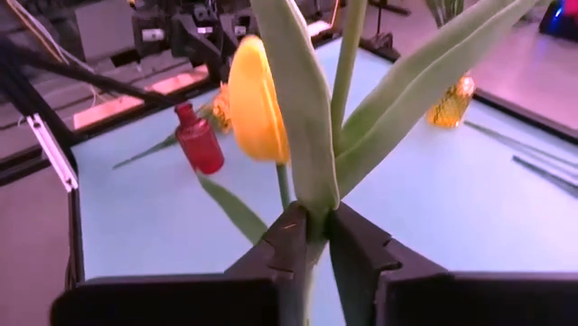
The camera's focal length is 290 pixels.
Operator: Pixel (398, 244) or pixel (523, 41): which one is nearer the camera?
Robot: pixel (398, 244)
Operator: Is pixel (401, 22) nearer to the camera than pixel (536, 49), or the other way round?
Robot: pixel (536, 49)
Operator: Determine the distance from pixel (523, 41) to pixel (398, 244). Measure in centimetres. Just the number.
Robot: 315.0
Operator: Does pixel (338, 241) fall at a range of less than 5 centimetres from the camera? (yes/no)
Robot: no
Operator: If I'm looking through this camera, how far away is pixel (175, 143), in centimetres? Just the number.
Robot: 60.6
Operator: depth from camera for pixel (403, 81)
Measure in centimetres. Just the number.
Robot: 11.2
